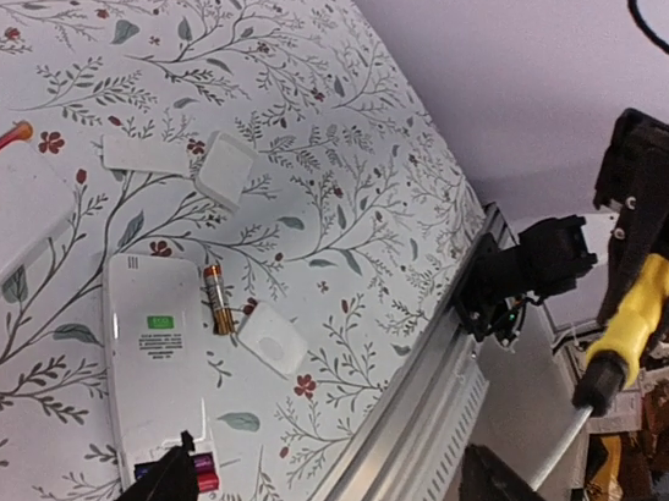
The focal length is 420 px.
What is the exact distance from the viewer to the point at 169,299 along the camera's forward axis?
20.9 cm

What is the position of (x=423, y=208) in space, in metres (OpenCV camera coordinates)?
(0.106, -0.050, 0.489)

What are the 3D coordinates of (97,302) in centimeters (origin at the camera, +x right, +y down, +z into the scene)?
(-12.6, 2.7, 19.6)

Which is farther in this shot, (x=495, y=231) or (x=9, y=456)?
(x=495, y=231)

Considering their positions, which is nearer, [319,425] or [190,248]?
[190,248]

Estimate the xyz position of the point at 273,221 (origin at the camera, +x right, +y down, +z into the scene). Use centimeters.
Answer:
(-4.6, -2.1, 30.9)

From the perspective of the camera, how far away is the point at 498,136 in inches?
24.83

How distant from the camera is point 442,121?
66.4 centimetres

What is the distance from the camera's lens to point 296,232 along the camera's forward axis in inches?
12.71

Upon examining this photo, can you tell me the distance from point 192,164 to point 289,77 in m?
0.171

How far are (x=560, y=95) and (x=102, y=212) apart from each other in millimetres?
630

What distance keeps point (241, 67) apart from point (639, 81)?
565 millimetres

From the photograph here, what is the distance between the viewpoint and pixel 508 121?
2.010ft

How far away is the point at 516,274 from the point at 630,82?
36.1 centimetres

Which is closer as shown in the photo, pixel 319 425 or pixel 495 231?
pixel 319 425

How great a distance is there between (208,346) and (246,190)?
0.394 feet

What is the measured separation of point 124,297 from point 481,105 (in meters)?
0.610

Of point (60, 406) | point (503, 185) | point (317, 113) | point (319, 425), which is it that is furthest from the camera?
point (503, 185)

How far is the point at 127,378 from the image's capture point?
17.9 cm

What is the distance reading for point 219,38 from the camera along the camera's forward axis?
33.6 centimetres

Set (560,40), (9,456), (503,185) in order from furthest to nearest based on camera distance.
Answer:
(503,185) > (560,40) > (9,456)

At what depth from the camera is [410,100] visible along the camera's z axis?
1.933 ft

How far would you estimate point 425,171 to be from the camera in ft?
1.741
